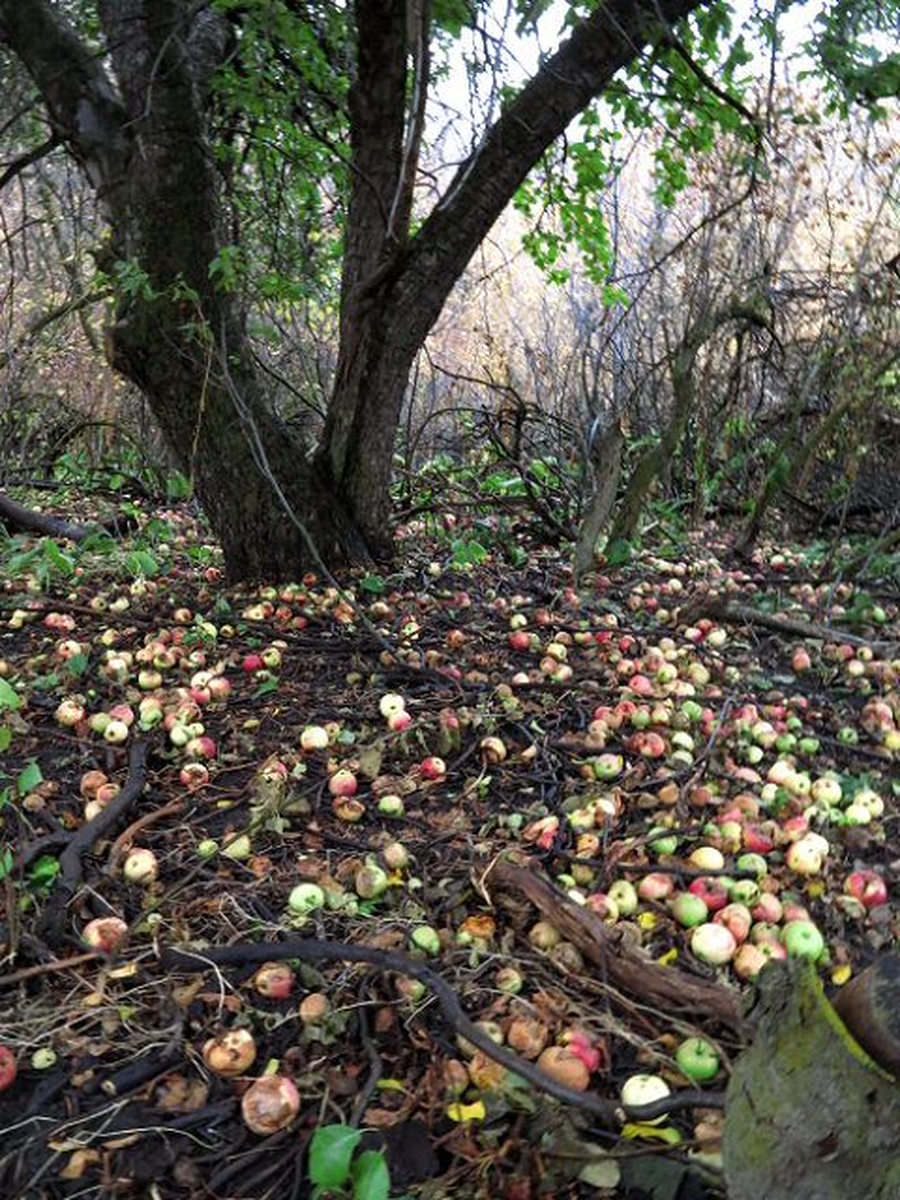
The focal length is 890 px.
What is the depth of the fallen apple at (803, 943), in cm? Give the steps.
Endpoints: (781, 939), (824, 939)
True size ≈ 9.4 cm
Apparent size = 824 - 781 = 43 px
Distance from the camera = focal length · true size / apparent size = 890 · 9.4 / 43 = 194.6 cm
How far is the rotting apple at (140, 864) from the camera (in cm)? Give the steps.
Endpoints: (141, 848), (141, 885)
True size ≈ 9.1 cm
Apparent size = 885 - 848 = 37 px
Distance from the camera = focal length · true size / apparent size = 890 · 9.1 / 37 = 218.9 cm
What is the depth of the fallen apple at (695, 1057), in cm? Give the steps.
Endpoints: (697, 1037), (697, 1083)
True size ≈ 8.4 cm
Apparent size = 1083 - 1037 = 46 px
Distance from the camera = focal length · true size / apparent size = 890 · 8.4 / 46 = 162.5 cm
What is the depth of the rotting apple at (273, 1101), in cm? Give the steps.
Endpoints: (269, 1074), (269, 1136)
True size ≈ 10.6 cm
Apparent size = 1136 - 1074 = 62 px
Distance from the camera = focal length · true size / apparent size = 890 · 10.6 / 62 = 152.2 cm
